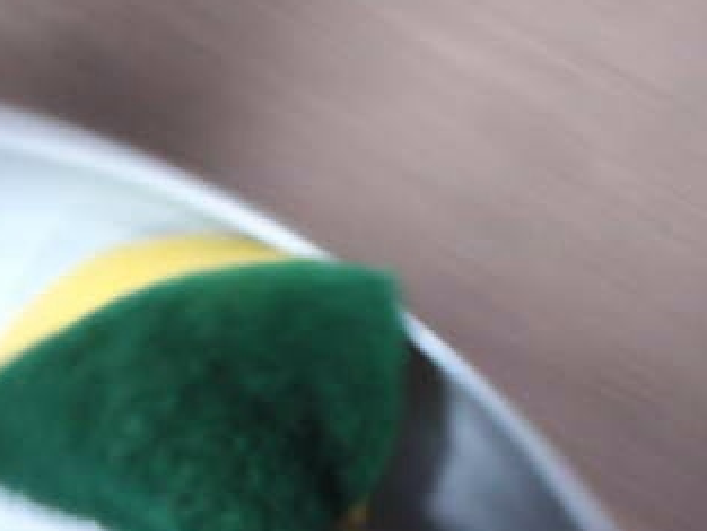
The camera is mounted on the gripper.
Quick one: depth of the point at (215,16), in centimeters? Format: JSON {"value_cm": 33.6}
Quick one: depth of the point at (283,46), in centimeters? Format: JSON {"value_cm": 33.0}
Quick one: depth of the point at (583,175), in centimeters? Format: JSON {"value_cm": 31.4}
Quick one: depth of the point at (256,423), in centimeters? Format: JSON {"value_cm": 11.3}
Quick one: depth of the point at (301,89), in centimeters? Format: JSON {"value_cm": 32.4}
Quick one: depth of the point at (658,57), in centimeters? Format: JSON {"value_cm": 32.8}
